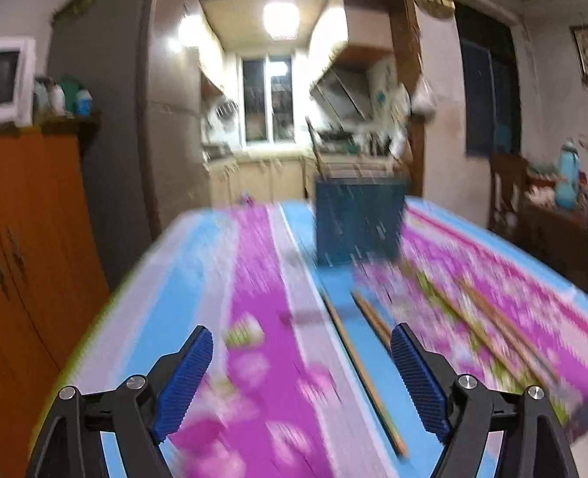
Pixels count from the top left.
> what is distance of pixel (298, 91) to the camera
Approx. 3.33 m
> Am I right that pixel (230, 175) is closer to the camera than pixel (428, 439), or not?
Nope
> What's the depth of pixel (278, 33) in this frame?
Approx. 2.50 m
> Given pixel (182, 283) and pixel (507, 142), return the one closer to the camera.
Pixel (182, 283)
